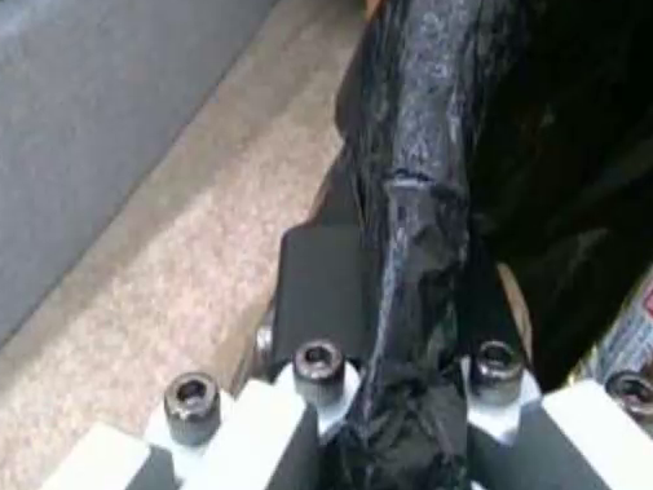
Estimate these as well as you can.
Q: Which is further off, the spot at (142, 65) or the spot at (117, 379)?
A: spot at (142, 65)
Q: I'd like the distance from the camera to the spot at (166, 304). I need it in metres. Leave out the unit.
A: 0.511
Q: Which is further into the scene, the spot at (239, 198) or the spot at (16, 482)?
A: spot at (239, 198)
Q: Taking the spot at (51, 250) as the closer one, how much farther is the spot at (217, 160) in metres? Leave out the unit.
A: 0.112
